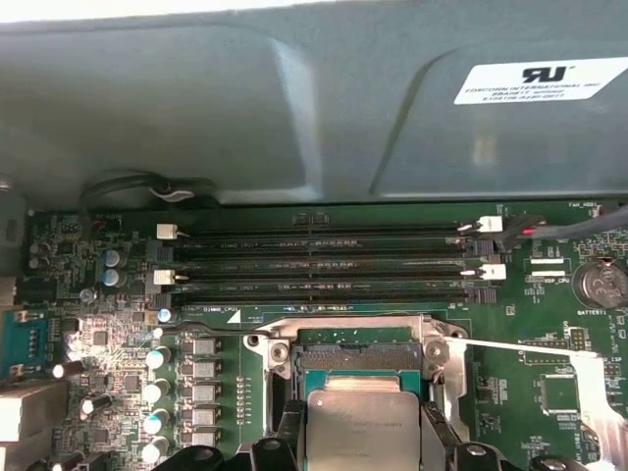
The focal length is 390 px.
Do you think the cpu at x=361, y=427 or the green board at x=549, y=392 is closer to the camera? Answer: cpu
Which of these two is further from the camera: the socket at x=357, y=355, pixel x=256, y=60? Answer: socket at x=357, y=355
Distance to pixel x=425, y=233 exceeds distance to pixel x=361, y=428 by how much in meters? Leave out the unit. Answer: 0.036
Tell me if pixel x=503, y=53 is nearer to the camera than 0.03 metres. Answer: No
Please report the distance between the lens and pixel x=41, y=441. (in meters) Leave out the unit. Answer: 0.174
So how far away from us is pixel x=502, y=203 in this picture in meters? Leave out the unit. Answer: 0.184
